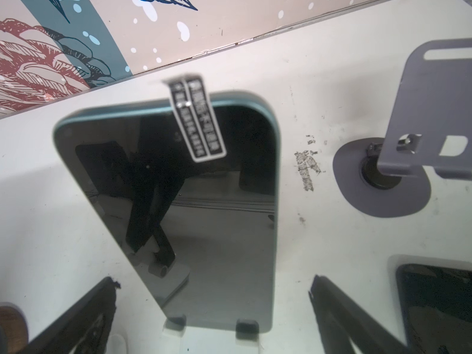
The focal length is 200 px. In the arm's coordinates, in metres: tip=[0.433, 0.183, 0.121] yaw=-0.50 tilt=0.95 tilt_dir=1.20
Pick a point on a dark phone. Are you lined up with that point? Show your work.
Dark phone: at (450, 300)
Where the gripper would land, going straight down: (214, 286)
Offset right in the image ≈ 0.165 m
Offset up in the image ≈ -0.012 m
Image right, in the arm's axes = (cos(yaw), sin(yaw)) = (cos(-0.50), sin(-0.50)) = (0.878, -0.479)
Image up, in the arm's axes = (-sin(yaw), cos(yaw)) = (0.479, 0.878)
Move = offset right × image right + offset up × image up = 0.165 × (0.878, -0.479) + (-0.012) × (0.479, 0.878) = (0.139, -0.090) m
Goal = tip + move = (0.433, 0.183) + (0.139, -0.090) = (0.572, 0.093) m
Distance to move = √(0.139² + (-0.090)²) = 0.166 m
Lined up (within 0.02 m)? 0.166 ≥ 0.02, so no
